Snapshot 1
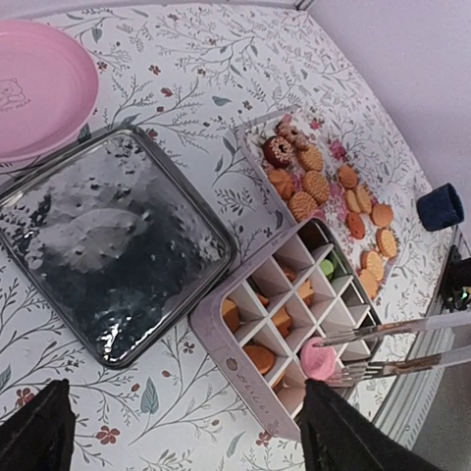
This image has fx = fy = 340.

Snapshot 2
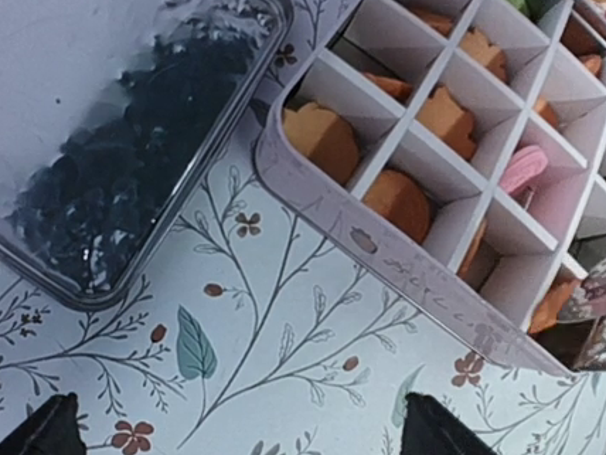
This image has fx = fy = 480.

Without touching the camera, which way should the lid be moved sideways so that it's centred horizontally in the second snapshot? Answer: Right
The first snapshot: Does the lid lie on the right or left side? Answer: Left
